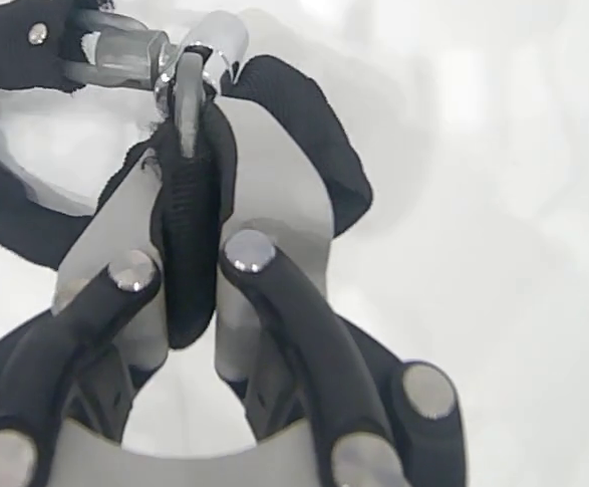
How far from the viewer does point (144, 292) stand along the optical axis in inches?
3.13

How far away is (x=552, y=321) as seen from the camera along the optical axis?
0.23 m

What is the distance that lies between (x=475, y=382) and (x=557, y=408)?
41 millimetres

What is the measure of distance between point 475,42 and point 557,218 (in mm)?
78

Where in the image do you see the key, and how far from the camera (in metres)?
(186, 107), 0.101 metres

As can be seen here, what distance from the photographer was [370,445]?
0.07 m

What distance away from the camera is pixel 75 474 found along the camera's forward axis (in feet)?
0.20

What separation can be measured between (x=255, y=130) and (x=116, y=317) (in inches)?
1.87

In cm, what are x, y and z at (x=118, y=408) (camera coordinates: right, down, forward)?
(-3.0, 2.8, 8.4)

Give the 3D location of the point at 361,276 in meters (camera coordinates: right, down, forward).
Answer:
(0.028, 0.014, 0.223)

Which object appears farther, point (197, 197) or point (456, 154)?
point (456, 154)

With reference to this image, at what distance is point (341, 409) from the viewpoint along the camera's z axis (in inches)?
2.71

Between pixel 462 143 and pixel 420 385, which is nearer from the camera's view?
pixel 420 385

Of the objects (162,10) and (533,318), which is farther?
(533,318)

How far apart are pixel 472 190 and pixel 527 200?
0.02 metres

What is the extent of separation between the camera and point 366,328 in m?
0.24

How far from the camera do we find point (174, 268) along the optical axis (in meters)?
0.10

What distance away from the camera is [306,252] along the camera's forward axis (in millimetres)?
89
